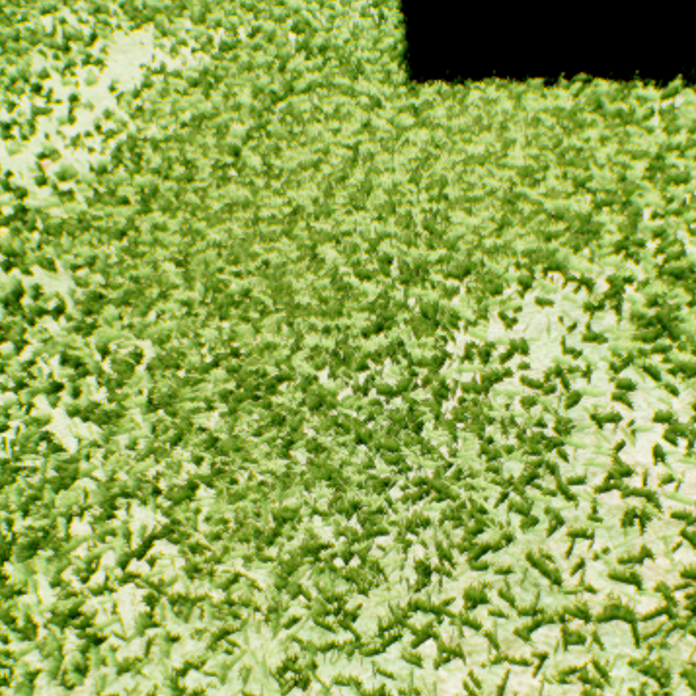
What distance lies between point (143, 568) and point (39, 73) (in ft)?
18.6

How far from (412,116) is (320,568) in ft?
11.5

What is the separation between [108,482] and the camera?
9.56 feet

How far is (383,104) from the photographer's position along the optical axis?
16.4 feet

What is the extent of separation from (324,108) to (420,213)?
1.60 m

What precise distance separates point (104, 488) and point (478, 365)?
6.03ft

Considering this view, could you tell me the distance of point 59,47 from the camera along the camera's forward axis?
7029 millimetres

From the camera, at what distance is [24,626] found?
243cm

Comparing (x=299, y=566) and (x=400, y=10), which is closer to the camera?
(x=299, y=566)

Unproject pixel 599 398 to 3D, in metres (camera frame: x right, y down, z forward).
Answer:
(1.15, 0.24, 2.78)

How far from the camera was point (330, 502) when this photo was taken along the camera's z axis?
2584mm

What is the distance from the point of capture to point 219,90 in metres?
5.73

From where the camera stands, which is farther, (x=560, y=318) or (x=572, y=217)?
(x=572, y=217)

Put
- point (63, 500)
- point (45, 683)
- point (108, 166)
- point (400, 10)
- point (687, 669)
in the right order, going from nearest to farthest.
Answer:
point (687, 669) < point (45, 683) < point (63, 500) < point (108, 166) < point (400, 10)

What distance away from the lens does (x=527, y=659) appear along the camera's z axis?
199cm

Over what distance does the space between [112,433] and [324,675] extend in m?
1.65

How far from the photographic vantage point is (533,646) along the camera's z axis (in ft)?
6.73

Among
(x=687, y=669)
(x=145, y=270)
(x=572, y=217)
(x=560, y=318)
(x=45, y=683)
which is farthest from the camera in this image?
(x=145, y=270)

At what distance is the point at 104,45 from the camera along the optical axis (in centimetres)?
686

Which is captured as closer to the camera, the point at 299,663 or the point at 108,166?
the point at 299,663

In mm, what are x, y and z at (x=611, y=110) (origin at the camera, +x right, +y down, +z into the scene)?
(1798, -1579, 4401)

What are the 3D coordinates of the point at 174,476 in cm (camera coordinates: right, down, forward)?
(-79, 61, 287)

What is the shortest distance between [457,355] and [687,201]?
5.85ft
